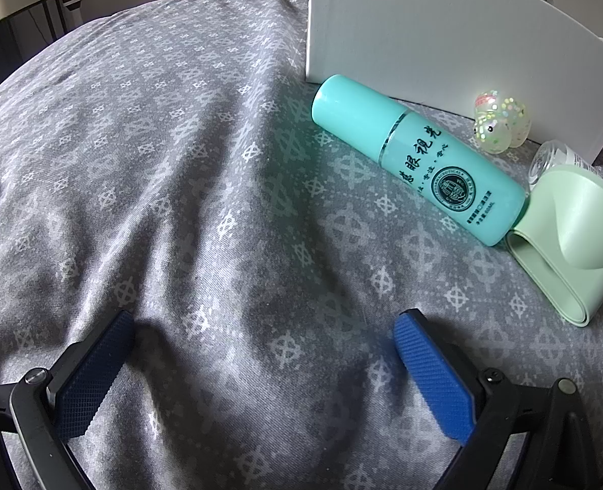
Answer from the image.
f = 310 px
Which is closer to where the photo was taken from, pixel x=145, y=331 or pixel x=94, y=51?
a) pixel x=94, y=51 b) pixel x=145, y=331
Answer: b
What's the z-distance of pixel x=439, y=73 from the camera?
a) 36 cm b) 156 cm c) 75 cm d) 17 cm
Answer: d
I'd like the distance from the camera to pixel x=185, y=11.
a) 33 cm b) 50 cm
Answer: a
i need the depth for pixel x=291, y=452
a) 4 cm b) 8 cm c) 17 cm d) 37 cm
Answer: b
What's the depth of pixel x=518, y=154 in this frame?
a) 19 cm b) 32 cm
Answer: a
Along the viewing direction, how far away is pixel x=276, y=101?
a) 92 cm b) 17 cm c) 52 cm d) 30 cm
Answer: b
Estimate the real-world distance between pixel x=145, y=331 and pixel x=291, y=452.
a) 14 cm b) 6 cm
Answer: b
